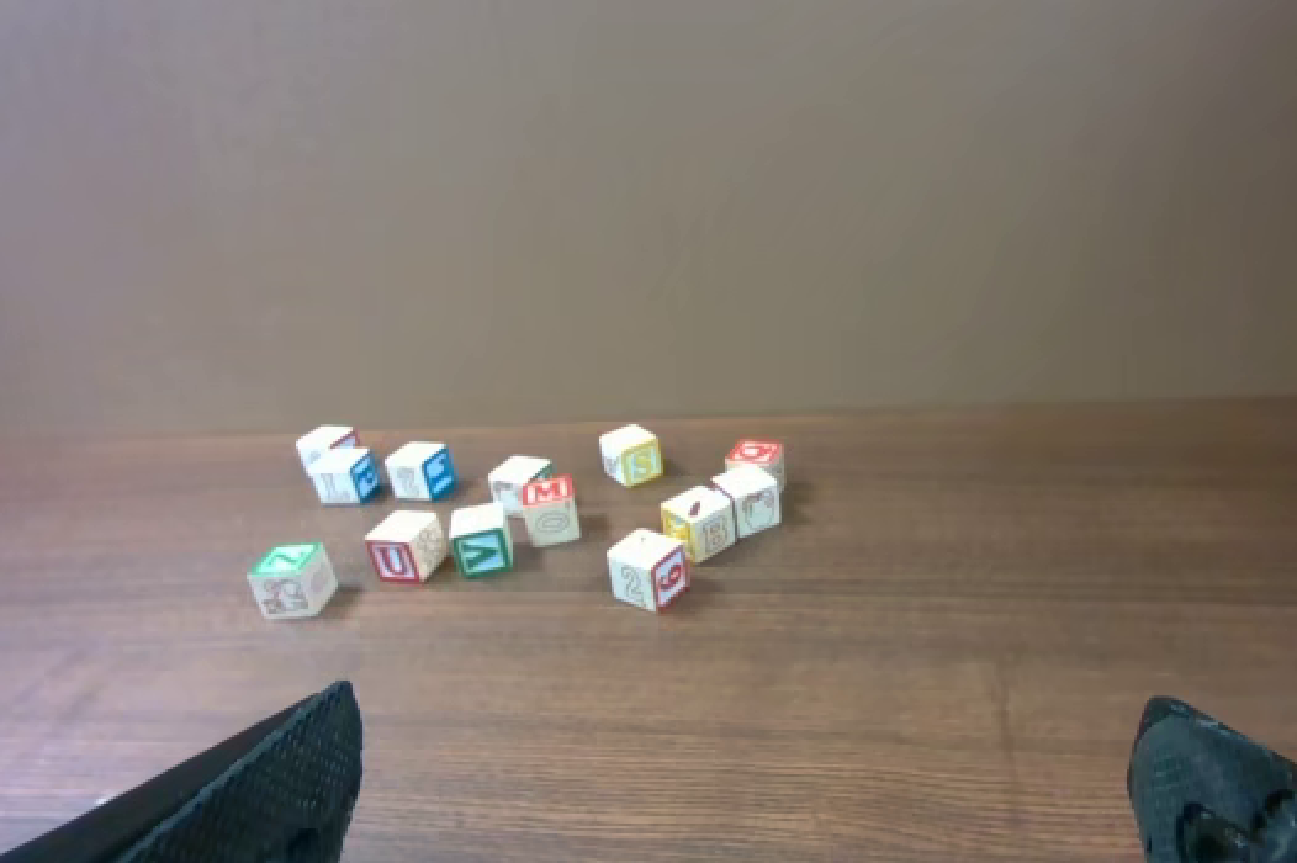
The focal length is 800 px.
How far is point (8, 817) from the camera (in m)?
0.332
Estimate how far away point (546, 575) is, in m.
0.461
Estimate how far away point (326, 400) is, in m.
0.681
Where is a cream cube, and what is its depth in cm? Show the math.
Pixel: (647, 558)
Opposite edges: (607, 555), (685, 584)
Span in pixels = √((685 − 607)² + (584 − 555)²) = 83 px
Real span ≈ 4.4 cm
Depth = focal length × real span ÷ span in pixels = 800 × 4.4 ÷ 83 = 42.4 cm
